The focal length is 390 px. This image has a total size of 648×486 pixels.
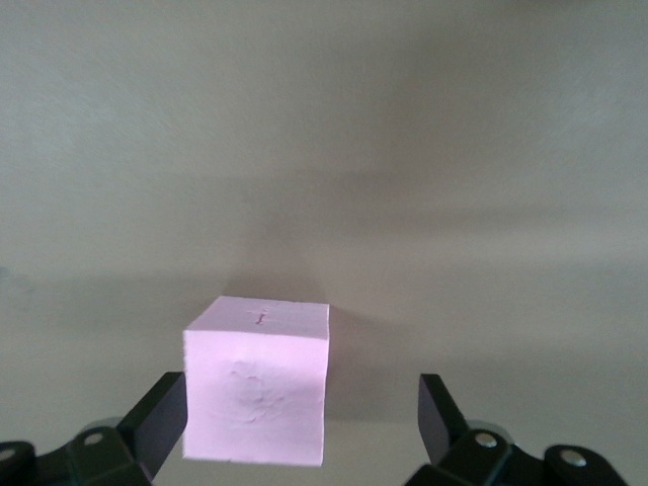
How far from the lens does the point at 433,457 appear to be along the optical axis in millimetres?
118

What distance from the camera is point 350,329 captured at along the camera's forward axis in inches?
8.85

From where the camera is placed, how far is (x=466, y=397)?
9.03 inches

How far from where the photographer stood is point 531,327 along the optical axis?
0.224m

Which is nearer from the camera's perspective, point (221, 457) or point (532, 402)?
point (221, 457)

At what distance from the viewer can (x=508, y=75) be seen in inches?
8.14

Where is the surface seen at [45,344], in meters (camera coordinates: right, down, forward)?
(-0.168, 0.058, 0.231)

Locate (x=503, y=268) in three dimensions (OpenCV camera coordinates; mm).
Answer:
(99, 12, 220)

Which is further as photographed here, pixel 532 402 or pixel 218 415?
pixel 532 402

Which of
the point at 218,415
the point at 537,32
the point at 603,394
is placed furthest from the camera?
the point at 603,394

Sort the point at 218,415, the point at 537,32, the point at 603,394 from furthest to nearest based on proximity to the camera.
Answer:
the point at 603,394 → the point at 537,32 → the point at 218,415

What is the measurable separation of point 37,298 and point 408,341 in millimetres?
218

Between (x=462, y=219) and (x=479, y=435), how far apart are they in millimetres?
138

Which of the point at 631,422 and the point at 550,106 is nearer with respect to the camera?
the point at 550,106

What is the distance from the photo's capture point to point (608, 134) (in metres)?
0.210

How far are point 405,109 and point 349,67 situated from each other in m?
0.037

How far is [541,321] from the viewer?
0.223 meters

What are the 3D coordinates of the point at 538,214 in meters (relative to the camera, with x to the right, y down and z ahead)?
(0.117, -0.018, 0.216)

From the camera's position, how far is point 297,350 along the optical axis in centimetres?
16.6

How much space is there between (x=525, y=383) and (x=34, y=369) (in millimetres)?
292

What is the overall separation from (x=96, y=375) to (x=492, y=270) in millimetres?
240

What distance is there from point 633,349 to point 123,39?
13.11 inches

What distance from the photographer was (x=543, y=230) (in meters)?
0.217
